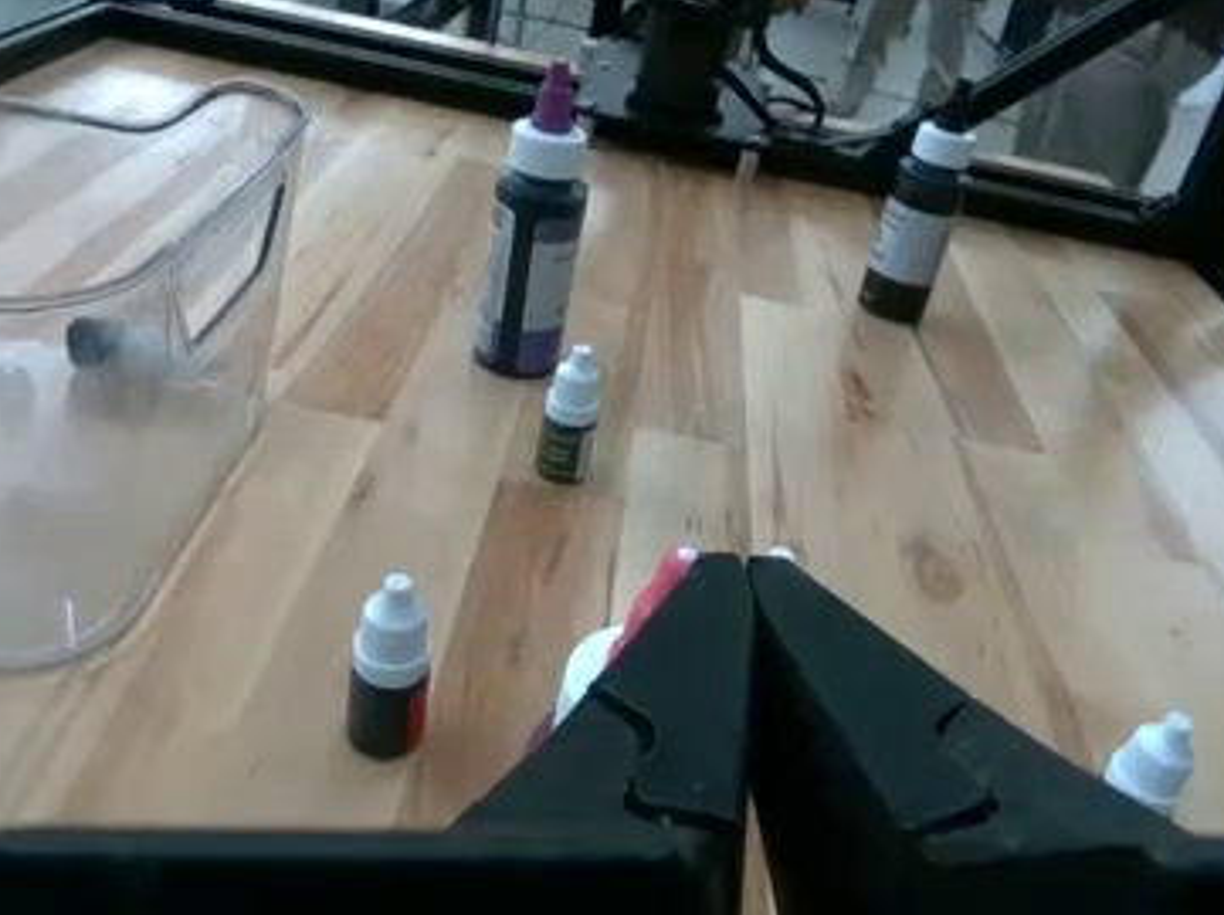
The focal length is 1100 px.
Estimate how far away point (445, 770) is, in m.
0.263
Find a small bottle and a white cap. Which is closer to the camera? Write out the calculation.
Small bottle: at (540, 194), depth ≈ 39.5 cm
White cap: at (391, 648), depth ≈ 25.0 cm
Comparison: 25.0 < 39.5
Answer: white cap
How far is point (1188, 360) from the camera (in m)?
0.589
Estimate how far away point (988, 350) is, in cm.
54.5
